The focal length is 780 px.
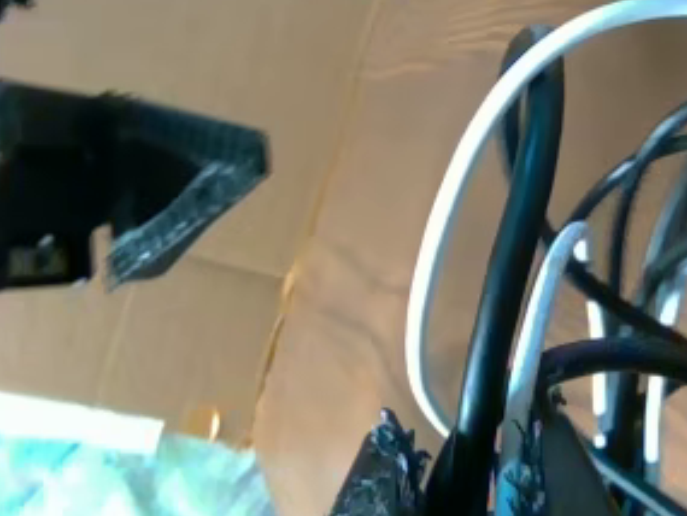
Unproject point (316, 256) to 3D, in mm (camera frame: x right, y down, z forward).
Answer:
(-27, -2, 903)

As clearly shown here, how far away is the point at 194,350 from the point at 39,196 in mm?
710

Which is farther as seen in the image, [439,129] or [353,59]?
[353,59]

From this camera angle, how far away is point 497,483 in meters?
0.08

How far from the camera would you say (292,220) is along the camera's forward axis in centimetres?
96.6

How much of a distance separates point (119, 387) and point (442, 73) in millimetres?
548

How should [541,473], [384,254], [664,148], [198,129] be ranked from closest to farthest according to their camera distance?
1. [541,473]
2. [198,129]
3. [664,148]
4. [384,254]

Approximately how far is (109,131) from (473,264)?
27.5 centimetres

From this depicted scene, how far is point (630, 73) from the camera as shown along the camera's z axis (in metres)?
0.37

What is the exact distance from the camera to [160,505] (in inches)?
39.00

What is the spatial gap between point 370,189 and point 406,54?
14.1 cm

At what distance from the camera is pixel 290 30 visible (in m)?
0.93

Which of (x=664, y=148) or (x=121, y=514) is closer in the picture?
(x=664, y=148)

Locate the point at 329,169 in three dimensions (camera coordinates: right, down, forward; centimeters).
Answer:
(-1.5, -10.8, 95.5)

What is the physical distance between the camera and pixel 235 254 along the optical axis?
37.67 inches

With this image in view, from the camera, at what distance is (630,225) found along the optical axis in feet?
1.10

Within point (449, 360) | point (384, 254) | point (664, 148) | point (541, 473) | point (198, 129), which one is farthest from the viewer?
point (384, 254)

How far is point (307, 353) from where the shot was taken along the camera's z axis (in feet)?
2.72

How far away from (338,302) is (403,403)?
0.767 feet

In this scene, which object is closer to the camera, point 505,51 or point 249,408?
point 505,51

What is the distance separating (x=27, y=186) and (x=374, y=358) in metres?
0.39

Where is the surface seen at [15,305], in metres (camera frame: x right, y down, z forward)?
(-0.357, 0.050, 0.916)

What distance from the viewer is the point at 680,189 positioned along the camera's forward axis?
29.1 centimetres
